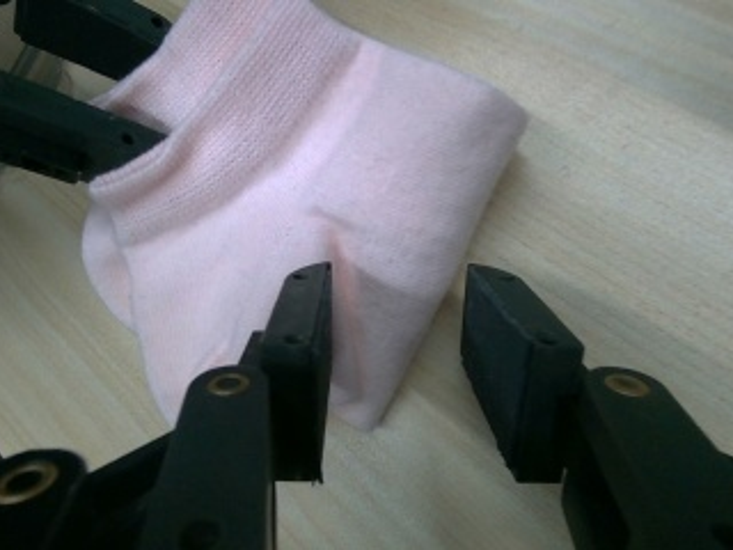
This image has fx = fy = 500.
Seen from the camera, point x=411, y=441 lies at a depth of 0.12 m.
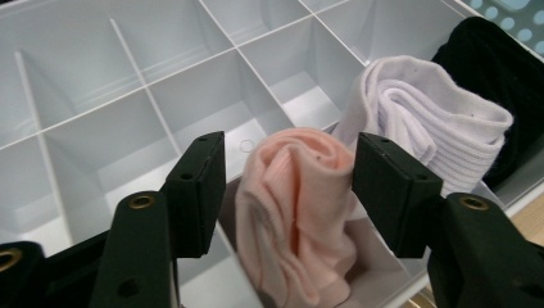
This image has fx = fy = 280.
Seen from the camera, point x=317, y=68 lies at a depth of 0.22 m.
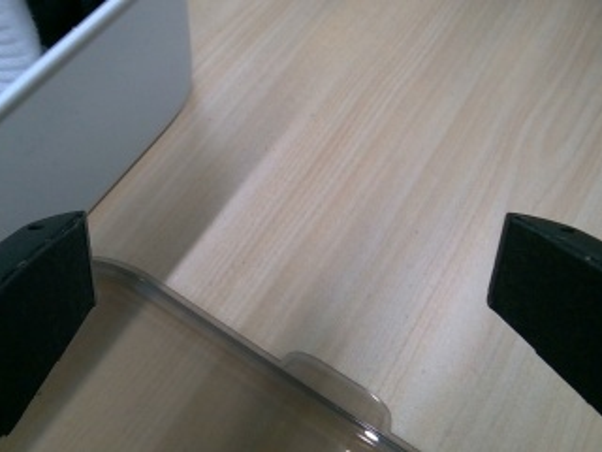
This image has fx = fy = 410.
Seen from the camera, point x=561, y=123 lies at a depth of 0.21 m.
